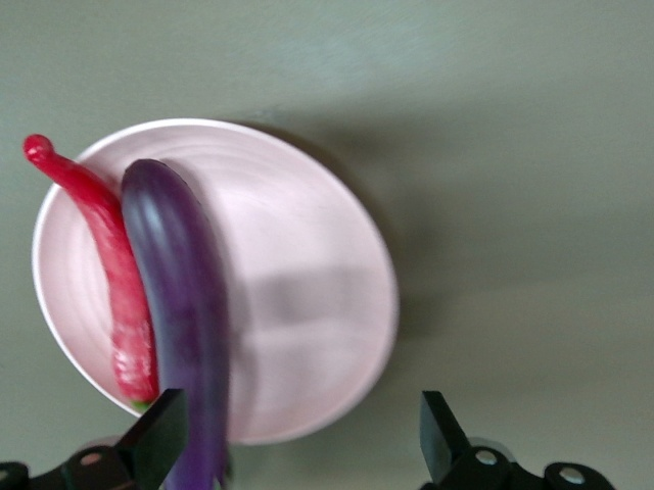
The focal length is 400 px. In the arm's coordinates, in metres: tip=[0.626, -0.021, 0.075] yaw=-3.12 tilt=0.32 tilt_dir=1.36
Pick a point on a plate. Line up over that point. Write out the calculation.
Plate: pixel (312, 285)
Where the gripper would land: (321, 307)
Offset right in the picture ~ -0.005 m
Offset up in the picture ~ 0.014 m
Picture right, in the arm's axes = (cos(yaw), sin(yaw)) = (cos(-3.12), sin(-3.12)) = (-1.000, -0.022)
Picture up, in the arm's axes = (-sin(yaw), cos(yaw)) = (0.022, -1.000)
Move = offset right * picture right + offset up * picture up = -0.005 * (-1.000, -0.022) + 0.014 * (0.022, -1.000) = (0.005, -0.014) m
New position = tip + move = (0.626, -0.021) + (0.005, -0.014) = (0.631, -0.035) m
Length of the move = sqrt(0.005**2 + (-0.014)**2) = 0.015 m
Lined up before moving (within 0.02 m)? 0.015 < 0.02, so yes
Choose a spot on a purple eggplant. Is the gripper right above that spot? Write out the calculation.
Purple eggplant: pixel (171, 237)
Where the gripper would land: (321, 307)
Offset right in the picture ~ -0.064 m
Offset up in the picture ~ 0.057 m
Picture right, in the arm's axes = (cos(yaw), sin(yaw)) = (cos(-3.12), sin(-3.12)) = (-1.000, -0.022)
Picture up, in the arm's axes = (-sin(yaw), cos(yaw)) = (0.022, -1.000)
Move = offset right * picture right + offset up * picture up = -0.064 * (-1.000, -0.022) + 0.057 * (0.022, -1.000) = (0.065, -0.056) m
New position = tip + move = (0.626, -0.021) + (0.065, -0.056) = (0.691, -0.077) m
Length of the move = sqrt(0.065**2 + (-0.056)**2) = 0.086 m
Lined up (within 0.02 m)? 0.086 >= 0.02, so no
